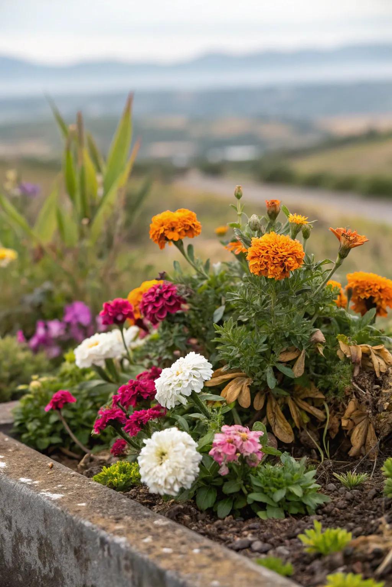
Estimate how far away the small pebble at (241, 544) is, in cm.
180.5
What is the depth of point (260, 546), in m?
1.778
